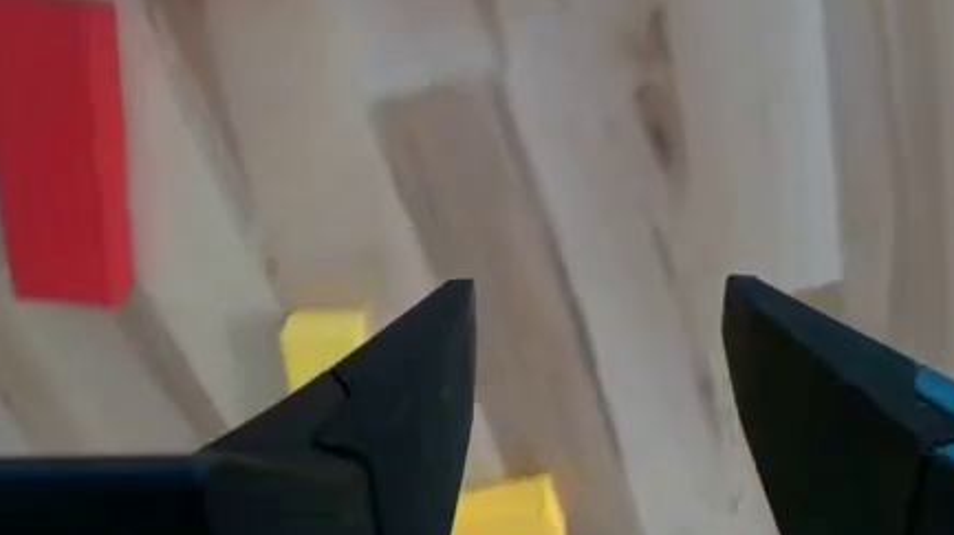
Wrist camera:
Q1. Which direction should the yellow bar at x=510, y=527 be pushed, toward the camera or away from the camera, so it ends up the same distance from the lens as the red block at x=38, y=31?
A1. toward the camera

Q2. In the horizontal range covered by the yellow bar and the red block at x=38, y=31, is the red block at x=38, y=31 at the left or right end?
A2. left

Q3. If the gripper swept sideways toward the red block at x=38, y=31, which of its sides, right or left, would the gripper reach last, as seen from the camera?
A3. left

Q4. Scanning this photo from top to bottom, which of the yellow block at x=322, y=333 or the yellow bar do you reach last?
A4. the yellow bar

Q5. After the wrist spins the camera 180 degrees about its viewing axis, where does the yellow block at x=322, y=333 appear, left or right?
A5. right

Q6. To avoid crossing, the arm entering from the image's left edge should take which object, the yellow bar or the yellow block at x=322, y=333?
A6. the yellow block

